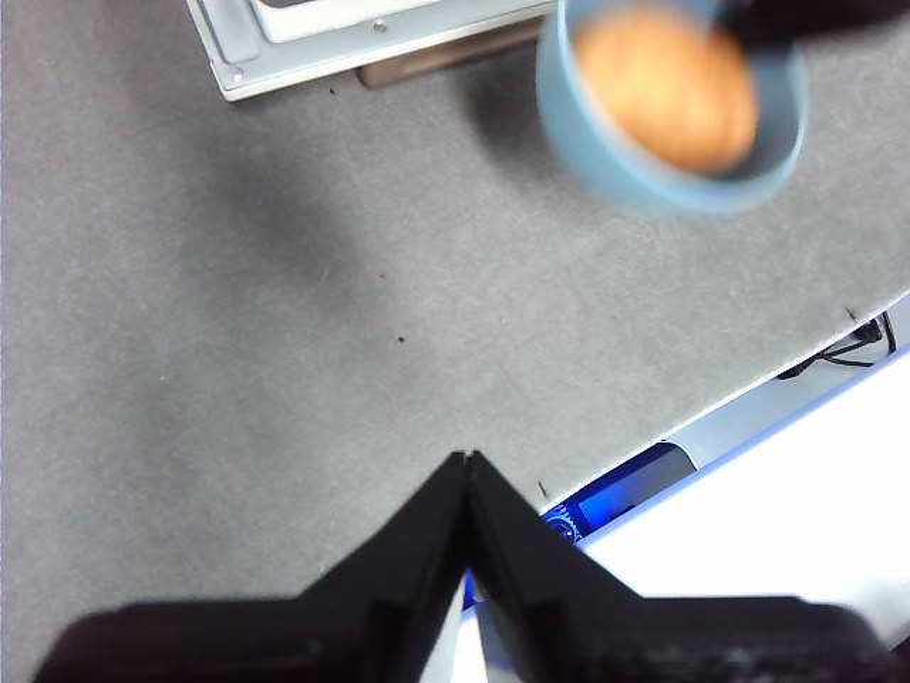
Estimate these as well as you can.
**To back the gripper away from the blue bowl located at column 605, row 157 along the image's horizontal axis, should it move left or right?**
left

**Which way — left or right — should the gripper slide to line up with the orange-brown potato?**
right

**Advancing 0.08 meters: do the gripper fingertips stop short of the orange-brown potato?**
yes

